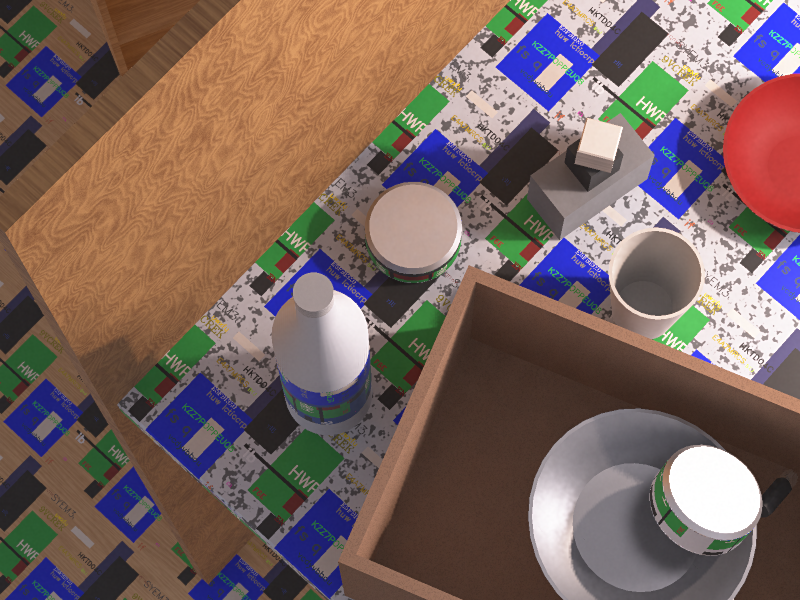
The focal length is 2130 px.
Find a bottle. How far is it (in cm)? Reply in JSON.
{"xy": [323, 357], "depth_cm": 164.0}
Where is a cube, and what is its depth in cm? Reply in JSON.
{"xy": [598, 145], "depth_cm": 177.6}
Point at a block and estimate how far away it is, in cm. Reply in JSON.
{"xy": [570, 195], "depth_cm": 183.8}
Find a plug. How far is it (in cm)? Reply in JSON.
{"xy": [778, 492], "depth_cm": 172.1}
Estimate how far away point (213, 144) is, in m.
1.580
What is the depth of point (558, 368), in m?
1.835
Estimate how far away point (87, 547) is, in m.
2.760
